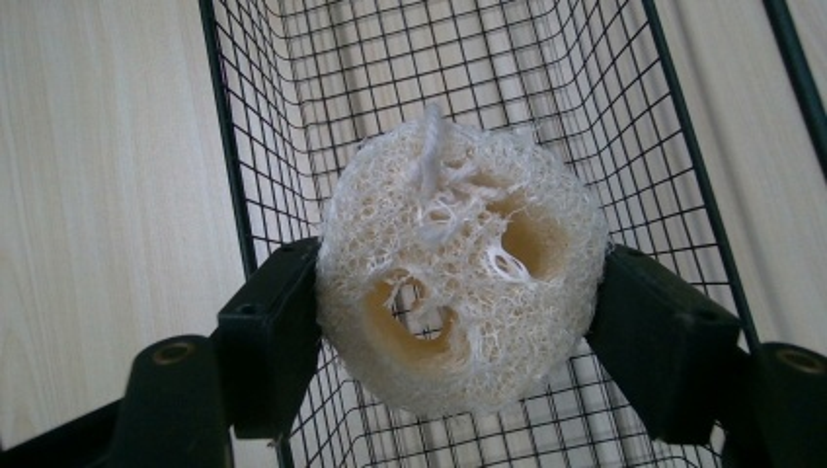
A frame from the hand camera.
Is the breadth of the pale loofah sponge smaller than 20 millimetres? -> No.
